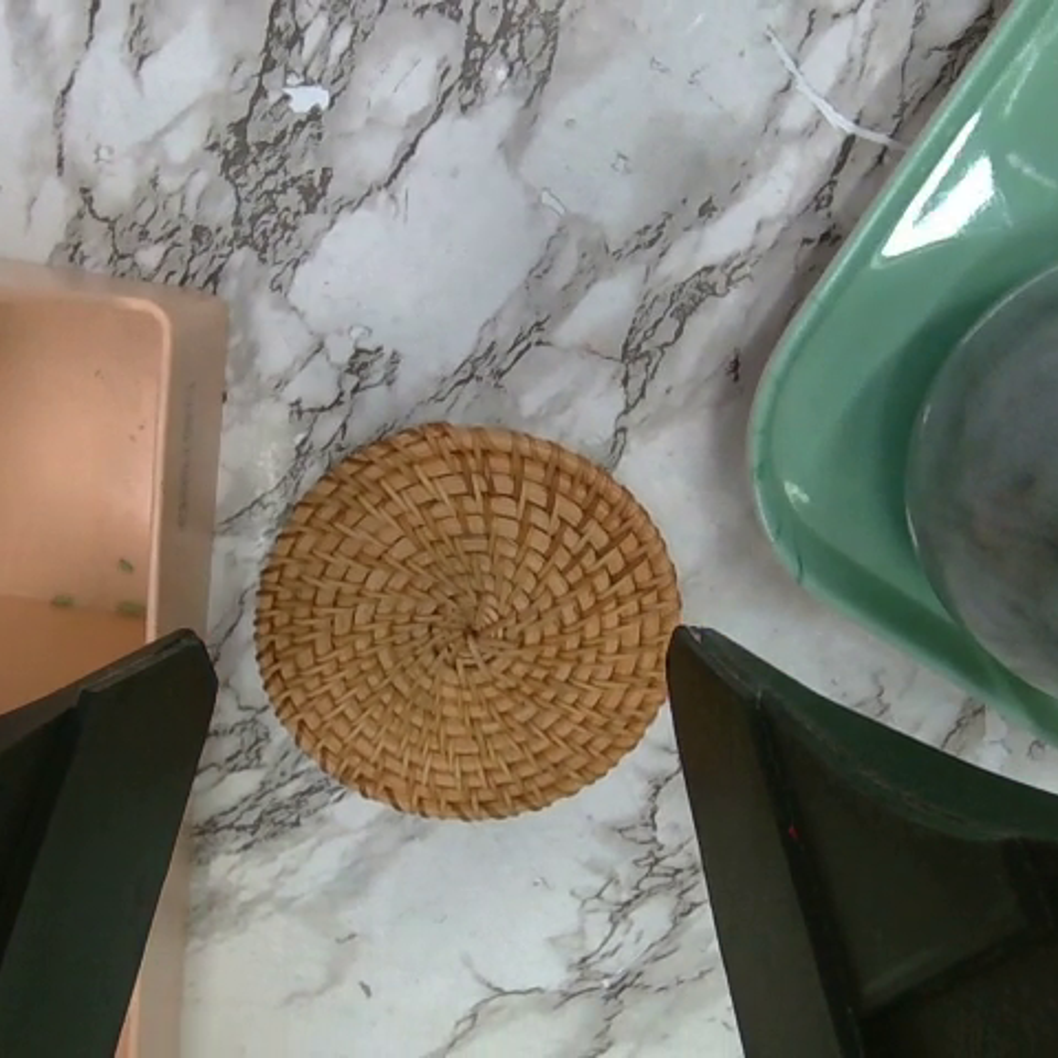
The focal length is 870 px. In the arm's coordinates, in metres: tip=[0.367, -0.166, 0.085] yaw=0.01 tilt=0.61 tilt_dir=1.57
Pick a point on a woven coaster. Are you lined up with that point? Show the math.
Woven coaster: pixel (468, 605)
Going straight down, the gripper lands at: (446, 548)
Gap right in the image ≈ 0.005 m
Gap up in the image ≈ -0.015 m
Image right, in the arm's axes = (cos(yaw), sin(yaw)) = (cos(0.01), sin(0.01)) = (1.000, 0.010)
Image up, in the arm's axes = (-sin(yaw), cos(yaw)) = (-0.010, 1.000)
Move = gap right × image right + gap up × image up = 0.005 × (1.000, 0.010) + (-0.015) × (-0.010, 1.000) = (0.005, -0.015) m
New position = tip + move = (0.367, -0.166) + (0.005, -0.015) = (0.372, -0.181) m
Length of the move = √(0.005² + (-0.015)²) = 0.016 m
Lined up (within 0.02 m)? 0.016 < 0.02, so yes
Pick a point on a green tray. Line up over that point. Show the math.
Green tray: pixel (1048, 155)
Going straight down, the gripper lands at: (446, 548)
Gap right in the image ≈ 0.132 m
Gap up in the image ≈ 0.089 m
Image right, in the arm's axes = (cos(yaw), sin(yaw)) = (cos(0.01), sin(0.01)) = (1.000, 0.010)
Image up, in the arm's axes = (-sin(yaw), cos(yaw)) = (-0.010, 1.000)
Move = gap right × image right + gap up × image up = 0.132 × (1.000, 0.010) + 0.089 × (-0.010, 1.000) = (0.131, 0.090) m
New position = tip + move = (0.367, -0.166) + (0.131, 0.090) = (0.498, -0.076) m
Length of the move = √(0.131² + 0.090²) = 0.159 m
Lined up before moving (within 0.02 m)? 0.159 ≥ 0.02, so no
